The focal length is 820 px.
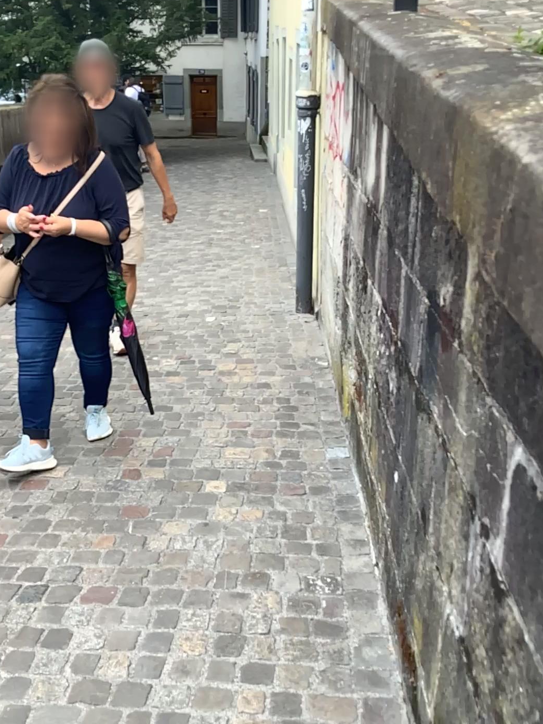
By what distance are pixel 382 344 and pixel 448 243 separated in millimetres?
978

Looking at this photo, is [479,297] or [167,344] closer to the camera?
[479,297]

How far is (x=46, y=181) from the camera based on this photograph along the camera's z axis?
119 inches

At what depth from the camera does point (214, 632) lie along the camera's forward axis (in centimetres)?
223

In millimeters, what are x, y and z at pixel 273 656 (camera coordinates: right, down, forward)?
(3, 771, 2140)

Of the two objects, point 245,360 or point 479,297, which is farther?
point 245,360

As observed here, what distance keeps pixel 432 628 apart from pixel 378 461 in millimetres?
1013

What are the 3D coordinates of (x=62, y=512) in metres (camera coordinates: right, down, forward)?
(-0.75, 0.54, 2.90)

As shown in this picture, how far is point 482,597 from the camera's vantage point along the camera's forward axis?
1.31m

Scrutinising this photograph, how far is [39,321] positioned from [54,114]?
775 mm

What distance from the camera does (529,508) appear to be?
1.07 metres

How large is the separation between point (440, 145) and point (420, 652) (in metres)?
1.09

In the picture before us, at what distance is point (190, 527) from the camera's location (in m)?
2.79

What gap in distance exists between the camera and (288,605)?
2358mm

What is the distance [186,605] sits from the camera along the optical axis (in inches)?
92.9

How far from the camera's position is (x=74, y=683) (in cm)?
204

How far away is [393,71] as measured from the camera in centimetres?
182

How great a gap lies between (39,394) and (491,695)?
7.63 ft

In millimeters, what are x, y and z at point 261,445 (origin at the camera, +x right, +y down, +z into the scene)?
(-44, 351, 3421)

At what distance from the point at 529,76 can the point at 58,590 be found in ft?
6.30
